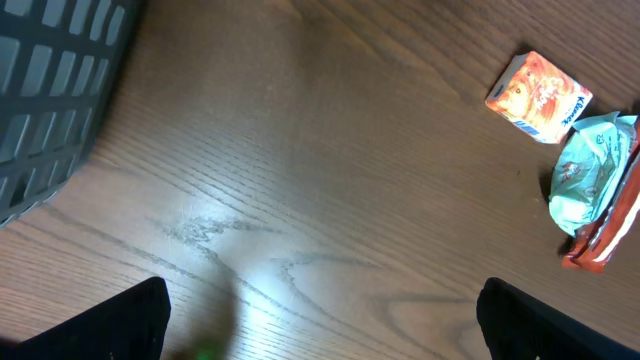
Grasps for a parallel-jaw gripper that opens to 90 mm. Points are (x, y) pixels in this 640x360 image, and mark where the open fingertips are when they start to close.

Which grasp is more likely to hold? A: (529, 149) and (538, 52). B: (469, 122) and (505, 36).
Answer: A

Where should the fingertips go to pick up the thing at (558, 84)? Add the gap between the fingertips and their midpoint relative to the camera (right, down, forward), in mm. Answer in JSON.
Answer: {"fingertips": [[509, 139], [548, 57]], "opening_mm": 81, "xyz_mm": [195, -77, 304]}

